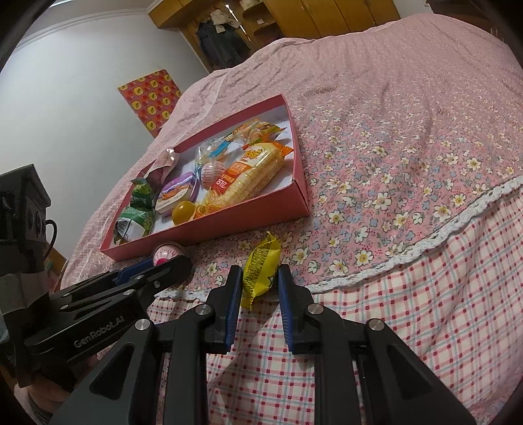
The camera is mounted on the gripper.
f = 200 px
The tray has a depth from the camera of 12.1 cm.
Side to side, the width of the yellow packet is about 1.8 cm.
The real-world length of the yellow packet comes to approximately 4.6 cm.
